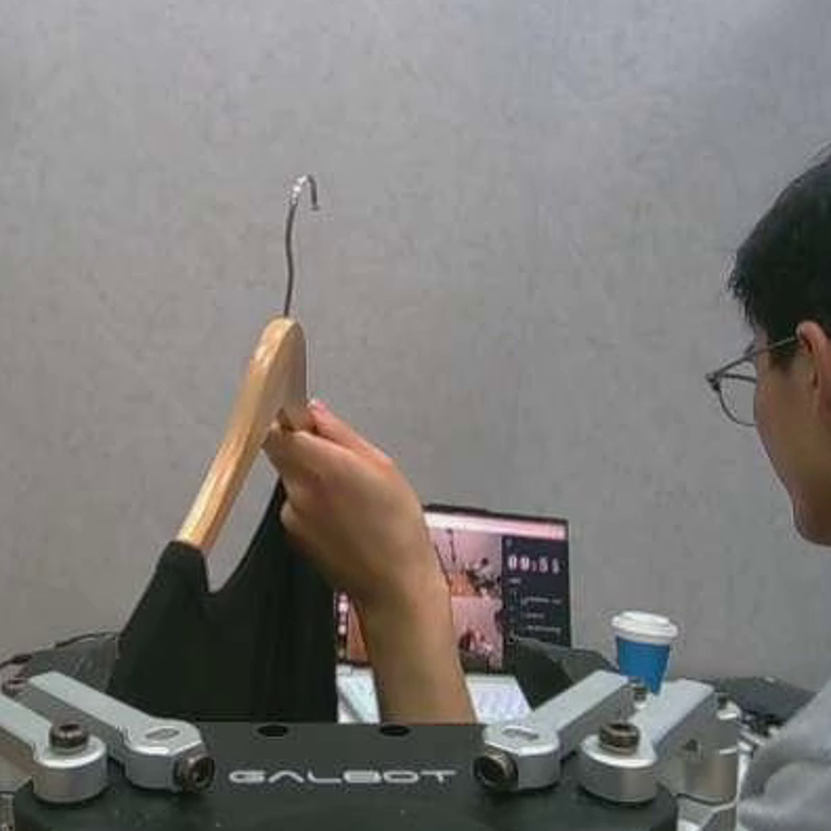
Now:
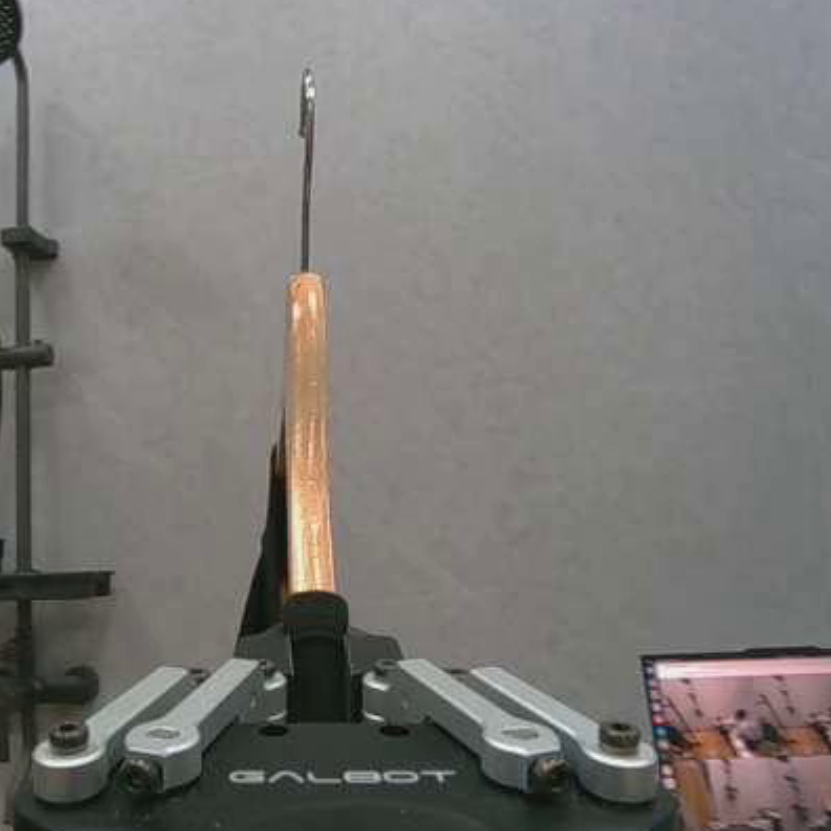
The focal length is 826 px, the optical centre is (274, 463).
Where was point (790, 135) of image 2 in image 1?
[560, 67]
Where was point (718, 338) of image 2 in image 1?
[466, 238]
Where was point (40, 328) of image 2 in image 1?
out of view
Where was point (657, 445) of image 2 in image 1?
[397, 325]
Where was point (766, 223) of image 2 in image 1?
[526, 143]
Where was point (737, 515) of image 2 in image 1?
[451, 398]
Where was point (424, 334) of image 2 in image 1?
[205, 176]
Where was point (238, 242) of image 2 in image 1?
[31, 37]
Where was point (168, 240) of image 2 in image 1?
out of view
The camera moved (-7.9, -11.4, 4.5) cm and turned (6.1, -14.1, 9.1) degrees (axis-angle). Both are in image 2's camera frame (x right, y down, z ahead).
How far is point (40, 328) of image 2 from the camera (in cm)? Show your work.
Match in image 1: out of view, so can't triangulate
Estimated depth ≈ 137.1 cm
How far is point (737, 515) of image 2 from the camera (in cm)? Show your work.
Match in image 1: (451, 398)
Lens distortion: small
Without the rotation = (451, 398) rotated by (-6.1, 14.1, -9.1) degrees = (671, 438)
Shift in y = 438 - 515 = -77 px
Pixels from centre = 438 - 463 = -25 px
Depth = (focal length * move down - pixels from centre * move ahead) / shift = (826 * (-11.4) - (-25) * 4.5) / (-77) = (-9416.4 - (-112.5)) / (-77) = -9303.9 / (-77) = 120.8 cm
